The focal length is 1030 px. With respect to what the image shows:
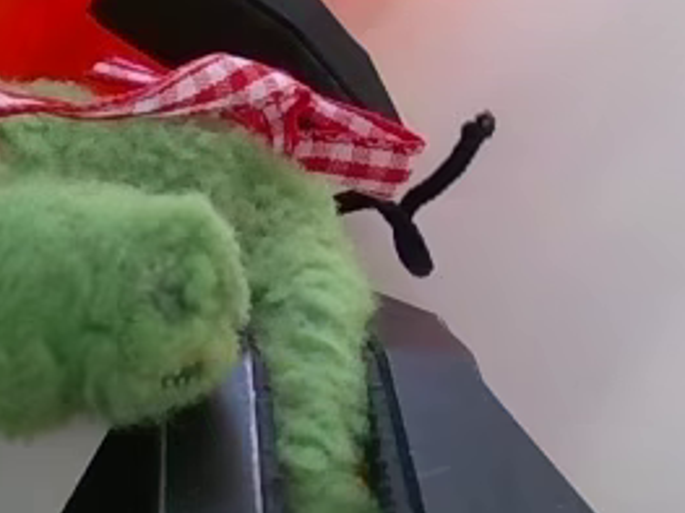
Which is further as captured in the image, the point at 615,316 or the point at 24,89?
the point at 615,316

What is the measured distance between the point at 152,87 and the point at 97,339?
3.5 centimetres

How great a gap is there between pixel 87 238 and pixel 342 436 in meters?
0.022

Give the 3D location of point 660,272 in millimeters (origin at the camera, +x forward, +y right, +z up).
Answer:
(161, 46, -2)

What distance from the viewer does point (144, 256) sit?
0.209 feet

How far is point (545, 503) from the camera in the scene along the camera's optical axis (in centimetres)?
6.7

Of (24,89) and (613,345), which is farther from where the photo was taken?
(613,345)

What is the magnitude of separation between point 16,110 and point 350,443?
0.036 m

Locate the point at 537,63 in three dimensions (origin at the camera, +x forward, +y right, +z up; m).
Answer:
(0.187, 0.033, 0.034)

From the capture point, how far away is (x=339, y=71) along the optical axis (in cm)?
13.8

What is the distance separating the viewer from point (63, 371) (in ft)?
0.205

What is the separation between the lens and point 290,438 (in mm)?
70

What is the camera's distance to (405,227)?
0.156 meters

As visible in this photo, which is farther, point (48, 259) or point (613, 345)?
point (613, 345)

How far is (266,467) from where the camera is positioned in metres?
0.066

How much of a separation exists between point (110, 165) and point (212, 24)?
0.200 ft

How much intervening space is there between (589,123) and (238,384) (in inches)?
4.78

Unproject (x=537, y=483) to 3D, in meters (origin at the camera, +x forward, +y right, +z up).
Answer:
(0.068, 0.012, -0.015)

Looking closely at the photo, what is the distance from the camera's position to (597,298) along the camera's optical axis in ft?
0.514

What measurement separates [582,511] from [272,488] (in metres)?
0.020

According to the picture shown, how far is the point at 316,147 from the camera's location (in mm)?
104
